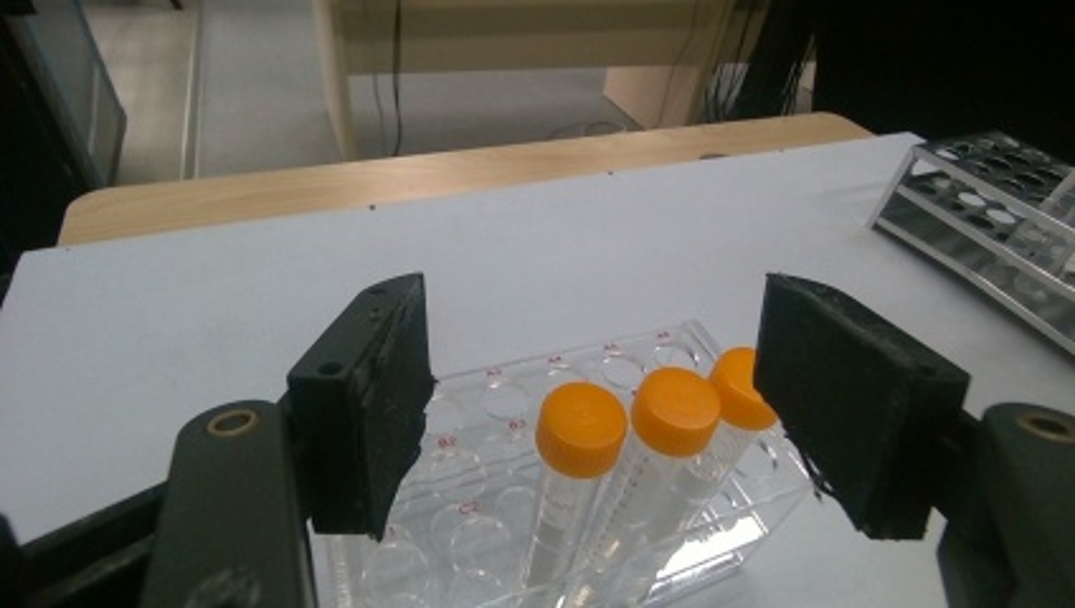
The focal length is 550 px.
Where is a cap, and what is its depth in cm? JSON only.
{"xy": [749, 411], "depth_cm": 14.2}
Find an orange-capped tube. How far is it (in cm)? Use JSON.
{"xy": [579, 437], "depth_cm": 12.5}
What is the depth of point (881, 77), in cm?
125.8
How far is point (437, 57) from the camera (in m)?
1.452
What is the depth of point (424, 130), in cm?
192.0
